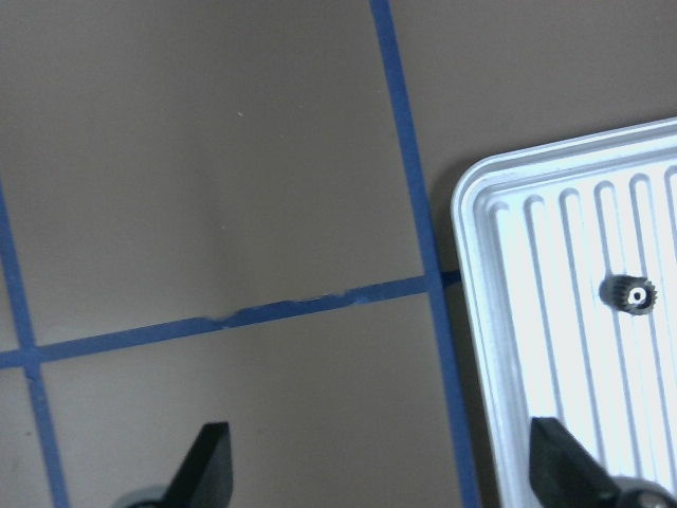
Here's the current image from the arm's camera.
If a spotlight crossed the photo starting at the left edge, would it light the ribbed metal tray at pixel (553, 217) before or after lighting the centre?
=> after
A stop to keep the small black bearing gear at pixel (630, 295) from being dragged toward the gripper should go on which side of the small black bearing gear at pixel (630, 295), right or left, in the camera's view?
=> left
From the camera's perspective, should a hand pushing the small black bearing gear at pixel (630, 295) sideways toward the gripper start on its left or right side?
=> right
